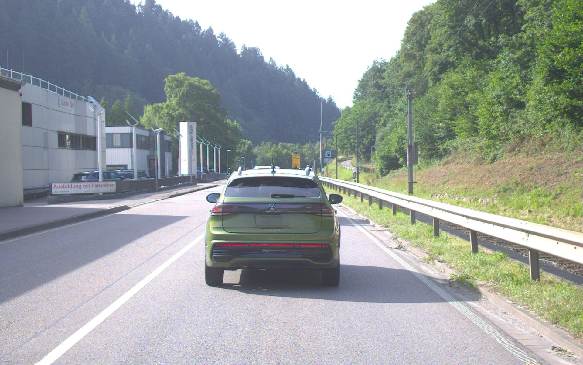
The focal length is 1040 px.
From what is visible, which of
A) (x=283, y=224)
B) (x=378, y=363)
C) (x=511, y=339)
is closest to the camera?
(x=378, y=363)

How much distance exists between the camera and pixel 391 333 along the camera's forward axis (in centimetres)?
968

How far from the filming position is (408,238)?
21.6m

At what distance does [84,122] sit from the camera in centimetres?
7985

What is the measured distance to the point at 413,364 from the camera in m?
8.21

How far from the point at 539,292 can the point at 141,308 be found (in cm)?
437

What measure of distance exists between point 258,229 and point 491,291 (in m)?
2.93

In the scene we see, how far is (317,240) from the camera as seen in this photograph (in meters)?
12.2

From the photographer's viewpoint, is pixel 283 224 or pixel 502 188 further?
pixel 502 188

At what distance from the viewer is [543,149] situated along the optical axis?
58609mm

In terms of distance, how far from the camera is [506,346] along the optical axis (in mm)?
9014

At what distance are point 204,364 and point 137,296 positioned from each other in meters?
4.23

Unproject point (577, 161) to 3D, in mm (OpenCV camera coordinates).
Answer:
(12979, -766, 46962)

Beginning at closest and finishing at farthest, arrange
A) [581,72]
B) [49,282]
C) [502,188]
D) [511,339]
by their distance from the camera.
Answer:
[511,339], [49,282], [581,72], [502,188]

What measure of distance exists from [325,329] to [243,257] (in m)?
2.52

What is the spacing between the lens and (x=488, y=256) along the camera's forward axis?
1590cm

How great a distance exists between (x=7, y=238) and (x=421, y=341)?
44.9 feet

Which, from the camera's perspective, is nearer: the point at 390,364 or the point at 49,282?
the point at 390,364

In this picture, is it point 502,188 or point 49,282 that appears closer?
point 49,282

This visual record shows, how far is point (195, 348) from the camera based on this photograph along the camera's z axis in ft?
28.8

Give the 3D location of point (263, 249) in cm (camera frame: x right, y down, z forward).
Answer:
(-31, 82, 1219)

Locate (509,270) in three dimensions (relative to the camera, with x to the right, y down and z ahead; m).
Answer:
(2.94, 1.22, 13.94)

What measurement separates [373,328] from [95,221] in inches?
752
